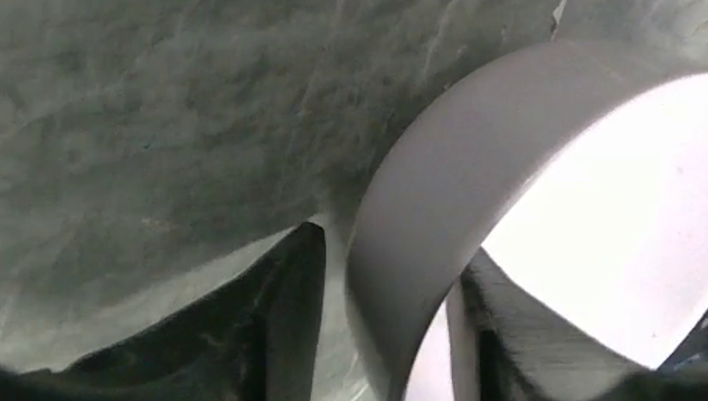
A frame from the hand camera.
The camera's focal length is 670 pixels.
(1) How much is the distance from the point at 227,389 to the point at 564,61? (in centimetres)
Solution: 8.7
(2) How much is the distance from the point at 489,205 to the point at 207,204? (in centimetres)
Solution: 6.2
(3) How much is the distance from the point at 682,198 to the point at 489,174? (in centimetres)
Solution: 9.1
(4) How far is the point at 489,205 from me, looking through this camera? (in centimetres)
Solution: 11.1
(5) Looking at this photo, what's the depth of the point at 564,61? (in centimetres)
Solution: 12.7
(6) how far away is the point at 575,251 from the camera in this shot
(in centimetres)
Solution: 19.2
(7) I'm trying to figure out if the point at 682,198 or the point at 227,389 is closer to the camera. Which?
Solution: point at 227,389
